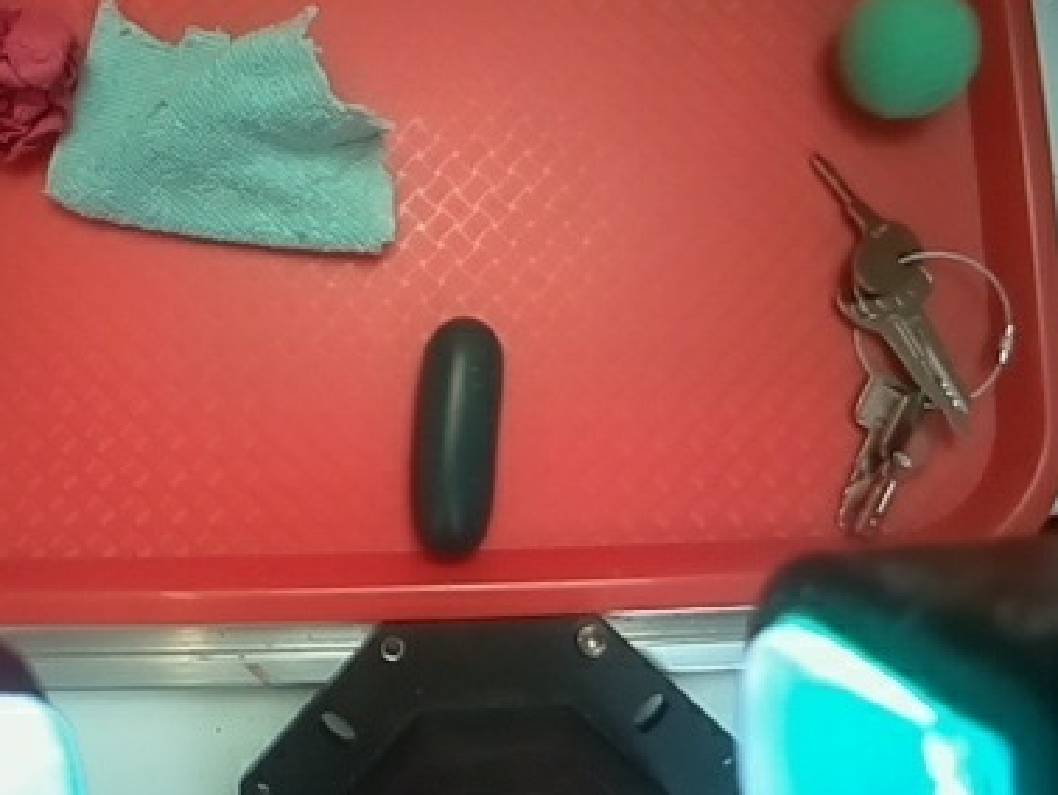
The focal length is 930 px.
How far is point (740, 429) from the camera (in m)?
0.308
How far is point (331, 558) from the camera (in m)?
0.300
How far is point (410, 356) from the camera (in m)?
0.309
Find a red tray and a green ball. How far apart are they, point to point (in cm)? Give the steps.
Red tray: at (130, 564), depth ≈ 30.1 cm
Green ball: at (908, 54), depth ≈ 29.2 cm
Gap in the image plane ≈ 30.3 cm
Depth gap = 30.1 - 29.2 = 0.9 cm
Straight-line distance = sqrt(gap in the image plane^2 + depth gap^2) = sqrt(30.3^2 + 0.9^2) = 30.3 cm
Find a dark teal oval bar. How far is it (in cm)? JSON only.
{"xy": [454, 432], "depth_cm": 28.7}
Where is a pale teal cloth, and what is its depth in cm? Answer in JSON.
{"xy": [225, 141], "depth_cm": 30.4}
